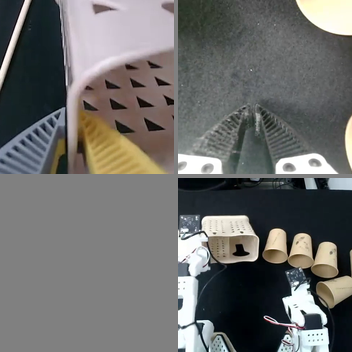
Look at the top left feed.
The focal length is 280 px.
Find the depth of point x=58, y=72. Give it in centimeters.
The camera is 23.5 cm from point x=58, y=72.

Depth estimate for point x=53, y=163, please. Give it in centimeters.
It's roughly 10.6 cm from the lens.

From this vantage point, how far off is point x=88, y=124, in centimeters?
It's 11.5 cm away.

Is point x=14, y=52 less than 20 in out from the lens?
yes

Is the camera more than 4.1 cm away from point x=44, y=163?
yes

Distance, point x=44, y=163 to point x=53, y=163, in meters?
Estimated: 0.009 m.

